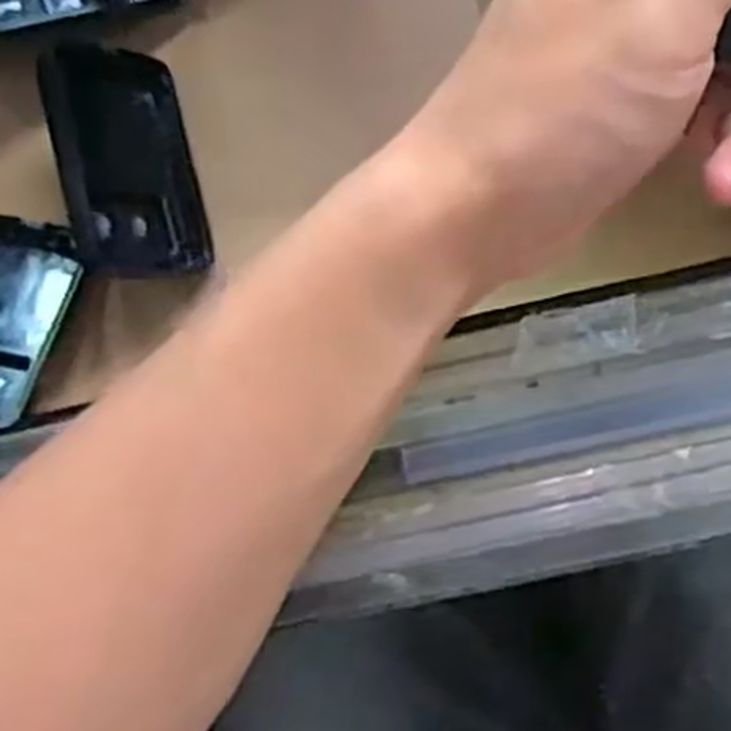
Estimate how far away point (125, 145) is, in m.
0.326
